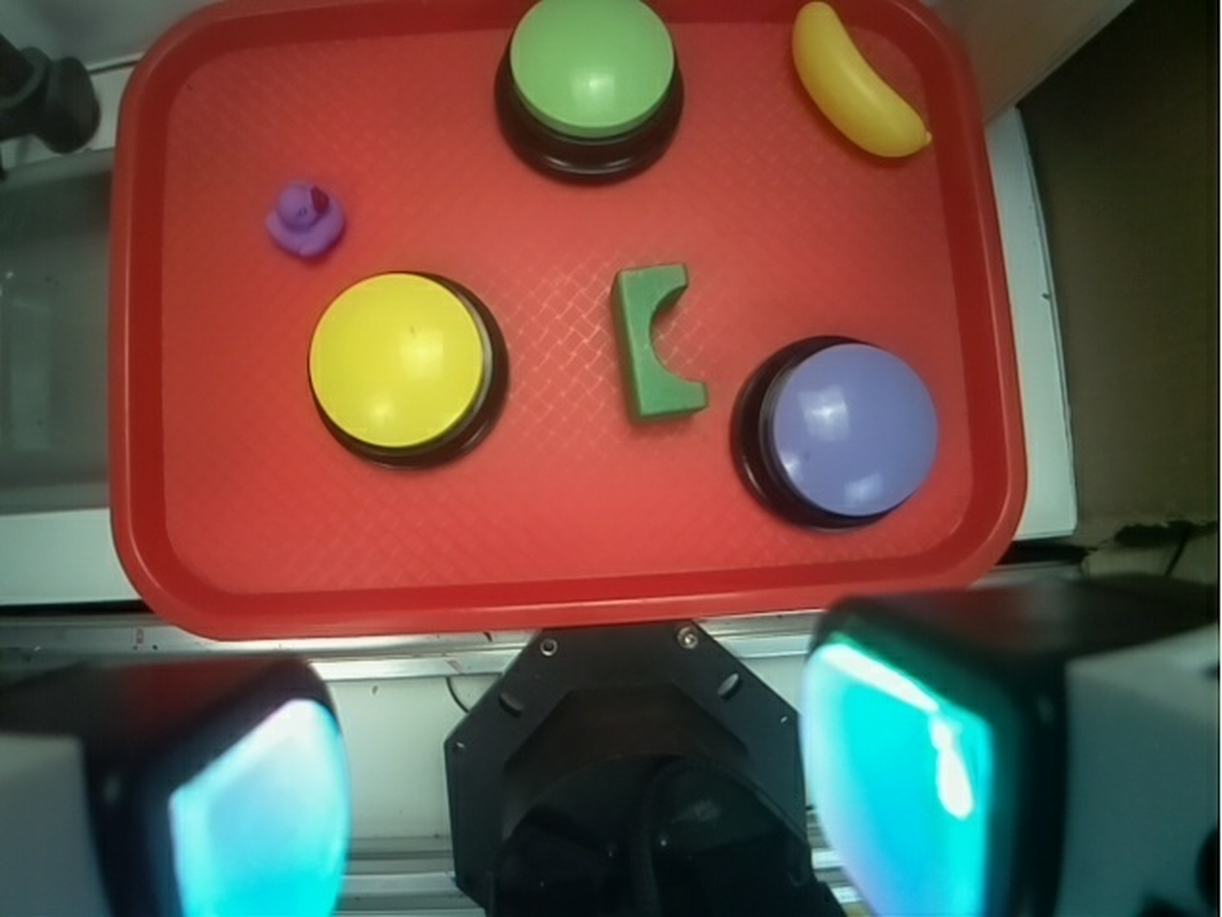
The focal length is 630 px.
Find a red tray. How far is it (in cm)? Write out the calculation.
Pixel: (575, 595)
Edges: (111, 319), (1009, 319)
Apparent span = 1009 - 111 = 898 px
Actual span: about 40.1 cm
Distance = focal length * actual span / apparent span = 630 * 40.1 / 898 = 28.1 cm
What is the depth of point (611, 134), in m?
0.269
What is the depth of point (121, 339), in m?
0.264
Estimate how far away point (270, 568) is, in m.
0.276
